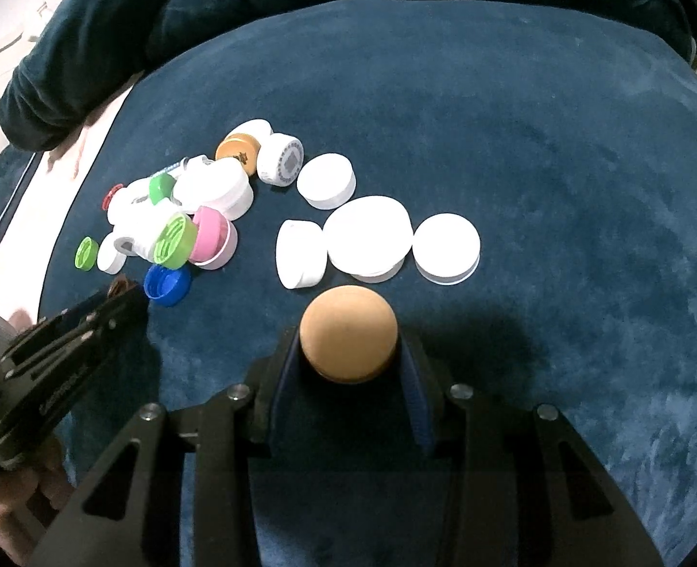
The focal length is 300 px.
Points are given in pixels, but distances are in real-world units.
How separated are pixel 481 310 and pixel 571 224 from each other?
0.062 metres

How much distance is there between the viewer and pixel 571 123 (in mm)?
121

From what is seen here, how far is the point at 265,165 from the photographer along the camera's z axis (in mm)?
135

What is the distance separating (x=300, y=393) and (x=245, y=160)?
12.2 cm

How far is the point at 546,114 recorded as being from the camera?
0.127 metres

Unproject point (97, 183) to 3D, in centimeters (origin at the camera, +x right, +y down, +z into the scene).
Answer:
(-28.9, -10.9, 23.4)

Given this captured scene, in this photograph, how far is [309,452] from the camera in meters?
0.101

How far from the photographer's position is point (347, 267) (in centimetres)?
11.4

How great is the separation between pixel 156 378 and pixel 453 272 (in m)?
0.153

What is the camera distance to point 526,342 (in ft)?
0.315

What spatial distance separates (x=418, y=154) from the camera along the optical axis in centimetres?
13.7

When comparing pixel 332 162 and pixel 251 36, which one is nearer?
pixel 332 162

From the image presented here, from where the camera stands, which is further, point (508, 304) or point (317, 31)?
point (317, 31)

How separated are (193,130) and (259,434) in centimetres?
24.4

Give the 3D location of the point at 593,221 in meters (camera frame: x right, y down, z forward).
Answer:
(0.116, -0.027, 0.102)

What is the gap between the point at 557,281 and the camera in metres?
0.100

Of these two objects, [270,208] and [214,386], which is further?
[270,208]

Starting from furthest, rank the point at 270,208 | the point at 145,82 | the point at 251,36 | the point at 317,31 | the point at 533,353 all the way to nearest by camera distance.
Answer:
the point at 145,82
the point at 251,36
the point at 317,31
the point at 270,208
the point at 533,353

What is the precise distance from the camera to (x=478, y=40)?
0.544 feet

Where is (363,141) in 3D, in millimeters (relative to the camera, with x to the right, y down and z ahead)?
(9, -77, 149)

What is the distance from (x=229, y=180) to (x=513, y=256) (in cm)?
13.7

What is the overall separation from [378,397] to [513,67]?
22.9cm

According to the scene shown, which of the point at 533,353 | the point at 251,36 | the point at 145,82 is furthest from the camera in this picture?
the point at 145,82
